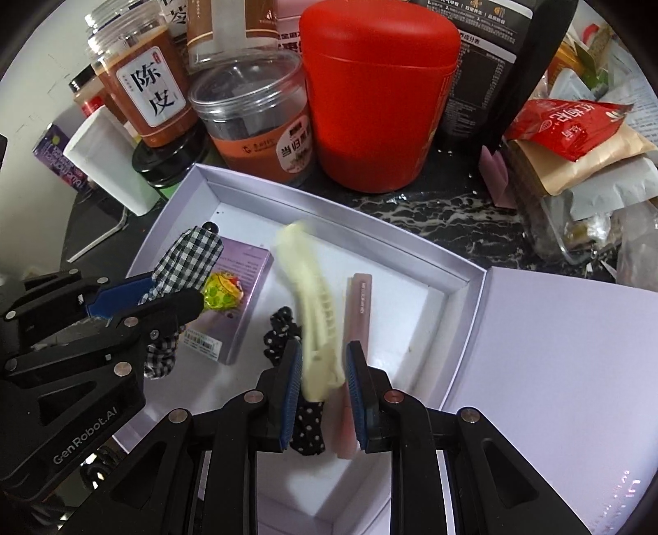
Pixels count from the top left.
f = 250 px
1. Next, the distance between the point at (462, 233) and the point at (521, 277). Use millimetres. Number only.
97
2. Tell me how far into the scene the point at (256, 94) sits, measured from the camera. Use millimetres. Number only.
117
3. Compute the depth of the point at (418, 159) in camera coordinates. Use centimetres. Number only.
17.3
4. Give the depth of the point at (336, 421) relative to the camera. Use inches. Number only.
6.3
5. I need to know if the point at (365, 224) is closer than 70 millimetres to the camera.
No.
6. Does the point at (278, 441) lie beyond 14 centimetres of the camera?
No.
